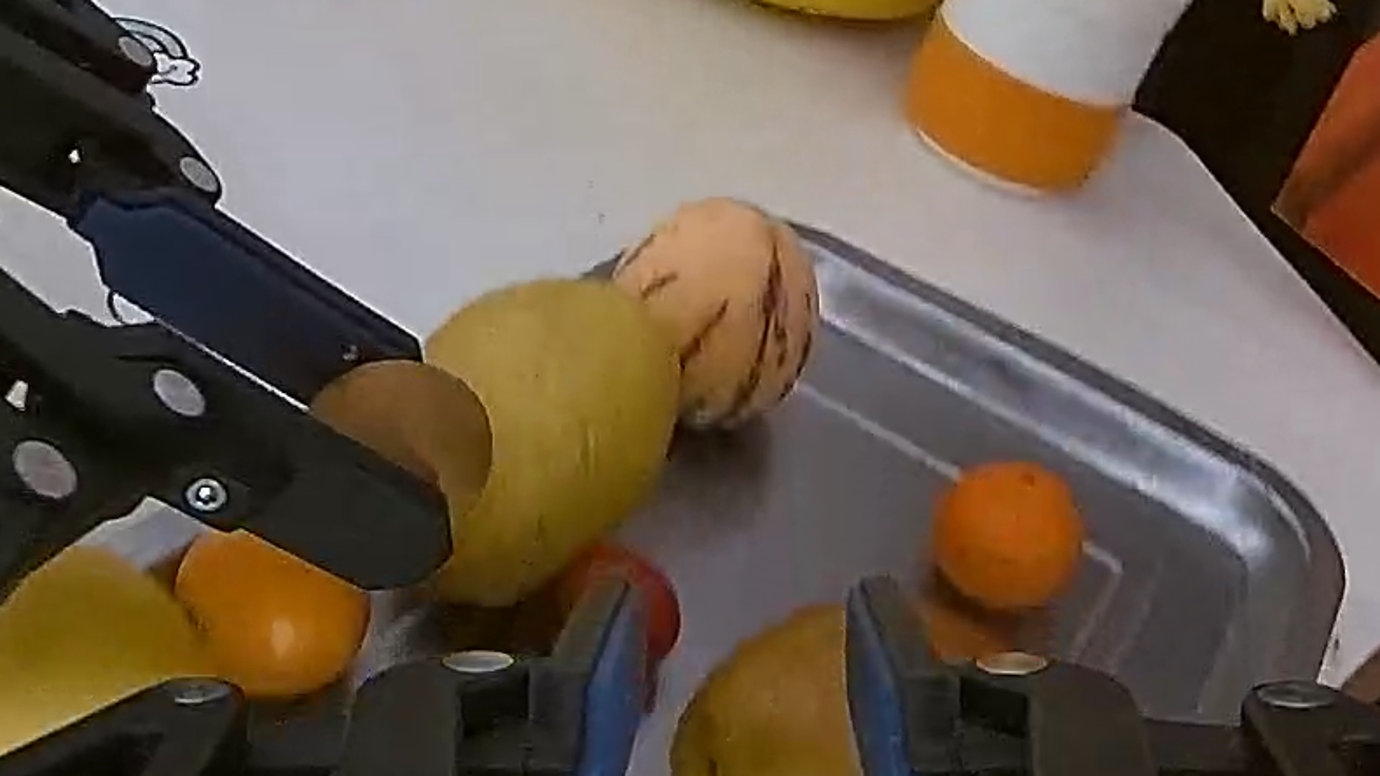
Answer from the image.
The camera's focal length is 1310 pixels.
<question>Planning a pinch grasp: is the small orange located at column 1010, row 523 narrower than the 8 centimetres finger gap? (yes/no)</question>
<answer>Yes</answer>
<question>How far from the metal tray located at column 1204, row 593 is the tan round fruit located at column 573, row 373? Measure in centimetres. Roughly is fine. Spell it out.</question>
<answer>Seventeen centimetres</answer>
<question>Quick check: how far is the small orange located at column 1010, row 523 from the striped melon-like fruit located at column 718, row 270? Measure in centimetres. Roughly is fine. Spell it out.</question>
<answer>Eight centimetres</answer>
